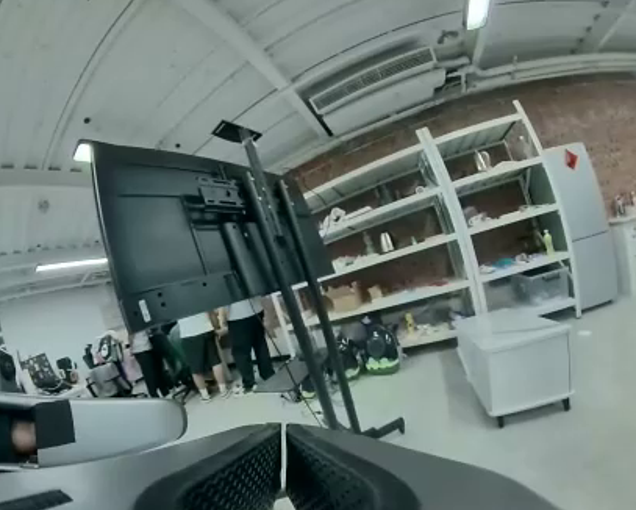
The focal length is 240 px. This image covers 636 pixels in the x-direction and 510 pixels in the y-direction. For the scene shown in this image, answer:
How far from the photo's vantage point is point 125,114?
1625mm

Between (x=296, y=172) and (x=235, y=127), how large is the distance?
2215 millimetres

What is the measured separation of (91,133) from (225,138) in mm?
1669

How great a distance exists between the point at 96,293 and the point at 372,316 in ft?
18.47

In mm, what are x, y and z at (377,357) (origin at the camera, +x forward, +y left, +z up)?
(1951, -541, -878)

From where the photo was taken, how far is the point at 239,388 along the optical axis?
2405mm

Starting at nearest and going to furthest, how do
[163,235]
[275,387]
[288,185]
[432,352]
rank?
1. [163,235]
2. [275,387]
3. [288,185]
4. [432,352]

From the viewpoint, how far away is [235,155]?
303.1 cm

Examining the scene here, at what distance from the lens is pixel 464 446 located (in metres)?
0.85

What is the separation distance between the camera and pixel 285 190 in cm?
114.0

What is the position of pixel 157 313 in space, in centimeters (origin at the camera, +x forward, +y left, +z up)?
(57.6, 45.9, -15.3)

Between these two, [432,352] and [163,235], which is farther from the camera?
[432,352]

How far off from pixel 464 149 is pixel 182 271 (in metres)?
2.96

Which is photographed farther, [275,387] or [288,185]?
[288,185]

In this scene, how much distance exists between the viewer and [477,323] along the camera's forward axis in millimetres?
1602

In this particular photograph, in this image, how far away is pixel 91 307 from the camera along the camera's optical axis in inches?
146.30

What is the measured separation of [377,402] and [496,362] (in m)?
0.91

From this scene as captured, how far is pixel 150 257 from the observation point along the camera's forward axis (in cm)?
63.7

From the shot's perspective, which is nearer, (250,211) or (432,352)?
(250,211)

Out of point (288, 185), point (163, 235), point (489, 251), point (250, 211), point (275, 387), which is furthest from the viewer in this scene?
point (489, 251)

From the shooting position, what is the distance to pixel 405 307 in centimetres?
275.4

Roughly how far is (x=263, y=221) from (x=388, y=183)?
2.26 metres

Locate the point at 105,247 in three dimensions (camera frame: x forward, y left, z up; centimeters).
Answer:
(55.1, 61.5, 5.0)
